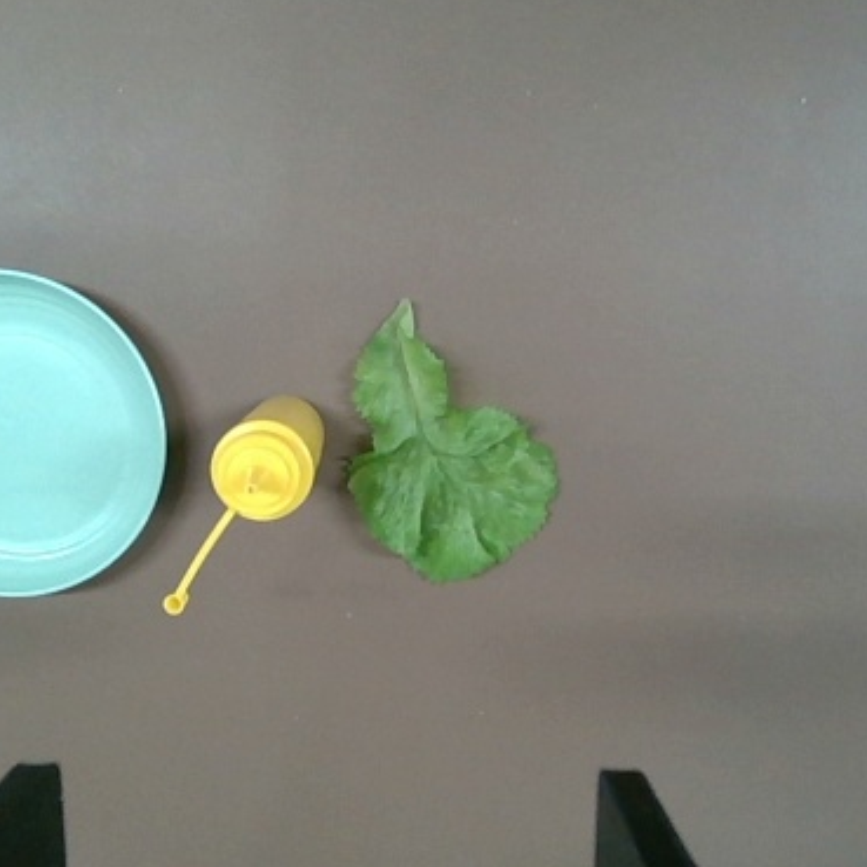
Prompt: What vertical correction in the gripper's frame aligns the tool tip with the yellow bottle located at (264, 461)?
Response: Move the gripper 0.030 metres up.

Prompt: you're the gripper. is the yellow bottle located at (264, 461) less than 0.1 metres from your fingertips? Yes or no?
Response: No.

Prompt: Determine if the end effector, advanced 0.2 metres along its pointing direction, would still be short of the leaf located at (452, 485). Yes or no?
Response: Yes.

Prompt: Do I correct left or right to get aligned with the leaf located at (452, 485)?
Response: That's right.

